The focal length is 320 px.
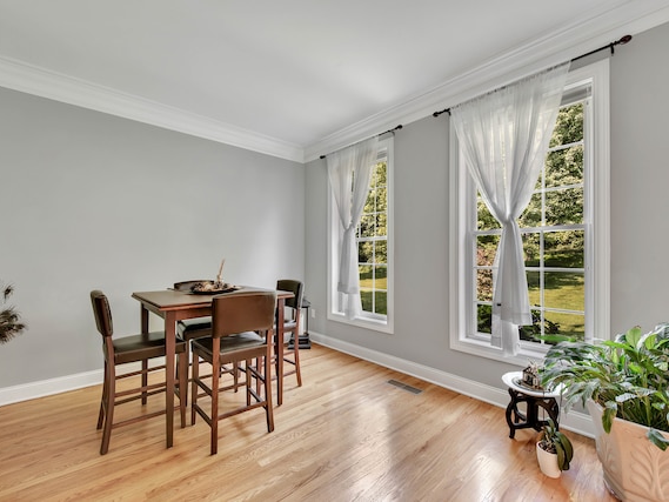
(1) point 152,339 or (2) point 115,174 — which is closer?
(1) point 152,339

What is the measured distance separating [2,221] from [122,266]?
0.89 metres

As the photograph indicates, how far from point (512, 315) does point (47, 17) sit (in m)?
3.79

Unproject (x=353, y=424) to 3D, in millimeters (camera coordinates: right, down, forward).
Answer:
(142, 1260, 2312)

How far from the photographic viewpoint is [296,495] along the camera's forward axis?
5.41ft

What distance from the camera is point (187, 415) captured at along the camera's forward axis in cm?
252

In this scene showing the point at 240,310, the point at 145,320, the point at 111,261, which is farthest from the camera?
the point at 111,261

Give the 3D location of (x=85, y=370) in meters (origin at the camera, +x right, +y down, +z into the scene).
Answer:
(-2.29, 1.10, 3.06)

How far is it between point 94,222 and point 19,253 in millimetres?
568

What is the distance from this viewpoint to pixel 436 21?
210 centimetres

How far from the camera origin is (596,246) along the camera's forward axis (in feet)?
6.64

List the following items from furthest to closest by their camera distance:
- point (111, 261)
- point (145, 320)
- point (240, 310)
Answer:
point (111, 261)
point (145, 320)
point (240, 310)

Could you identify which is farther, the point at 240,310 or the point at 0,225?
the point at 0,225

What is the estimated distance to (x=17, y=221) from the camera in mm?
2787

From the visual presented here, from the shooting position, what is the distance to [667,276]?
179cm

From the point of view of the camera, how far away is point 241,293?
220 cm

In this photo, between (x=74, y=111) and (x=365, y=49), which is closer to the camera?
(x=365, y=49)

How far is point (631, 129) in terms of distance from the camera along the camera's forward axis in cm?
191

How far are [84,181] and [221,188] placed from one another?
4.15 feet

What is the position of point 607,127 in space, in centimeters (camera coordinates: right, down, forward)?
(177, -80, 199)

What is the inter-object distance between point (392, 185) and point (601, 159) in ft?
5.87

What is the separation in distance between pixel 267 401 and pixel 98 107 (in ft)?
10.2

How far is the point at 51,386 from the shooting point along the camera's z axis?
2.89 m
